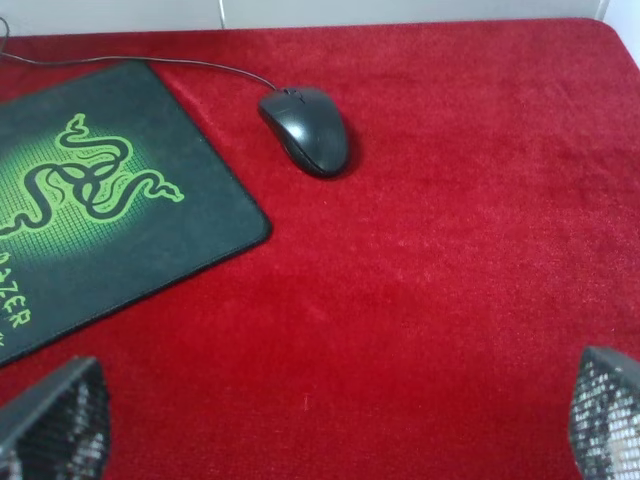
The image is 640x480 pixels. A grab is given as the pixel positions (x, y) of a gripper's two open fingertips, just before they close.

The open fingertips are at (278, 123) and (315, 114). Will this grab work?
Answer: No

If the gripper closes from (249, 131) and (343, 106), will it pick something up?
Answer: Yes

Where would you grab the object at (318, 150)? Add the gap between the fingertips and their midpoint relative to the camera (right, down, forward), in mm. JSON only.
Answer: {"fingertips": [[268, 148], [347, 119]], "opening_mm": 78, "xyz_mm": [-12, -93, 531]}

